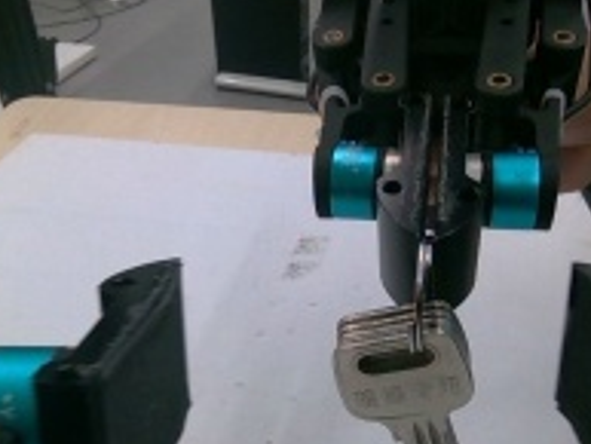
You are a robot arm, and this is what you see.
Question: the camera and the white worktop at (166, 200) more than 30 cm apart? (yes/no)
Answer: Yes.

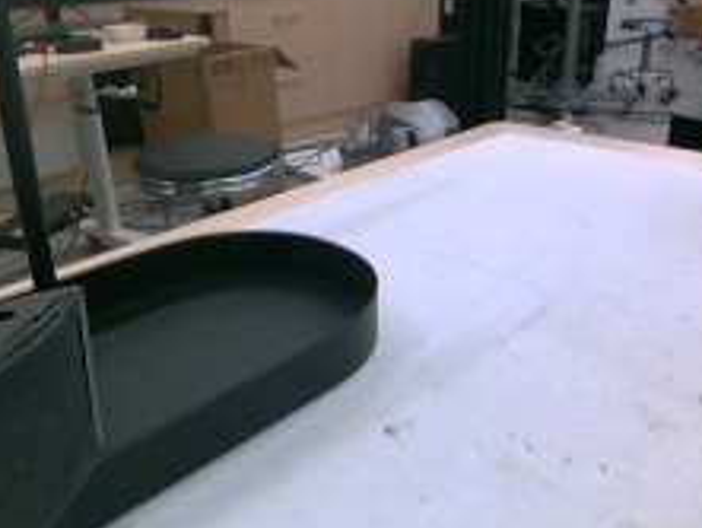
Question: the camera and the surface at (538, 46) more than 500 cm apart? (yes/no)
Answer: No.

